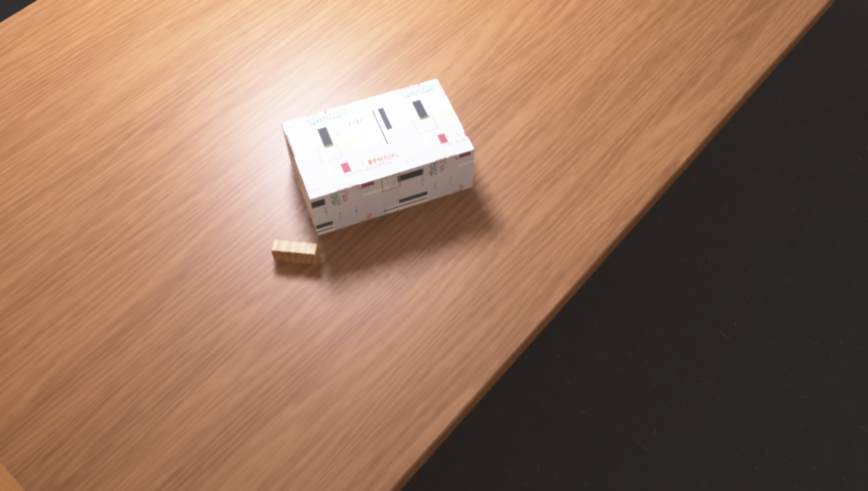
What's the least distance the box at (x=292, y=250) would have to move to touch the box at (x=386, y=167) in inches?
1.0
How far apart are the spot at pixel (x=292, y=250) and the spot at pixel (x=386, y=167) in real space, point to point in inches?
5.8
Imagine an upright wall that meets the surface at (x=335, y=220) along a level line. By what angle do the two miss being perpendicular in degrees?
90
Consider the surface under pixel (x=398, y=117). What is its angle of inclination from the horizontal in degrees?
0
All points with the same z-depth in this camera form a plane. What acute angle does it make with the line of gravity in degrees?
57
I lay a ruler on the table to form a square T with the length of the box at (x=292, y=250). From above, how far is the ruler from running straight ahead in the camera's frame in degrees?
6
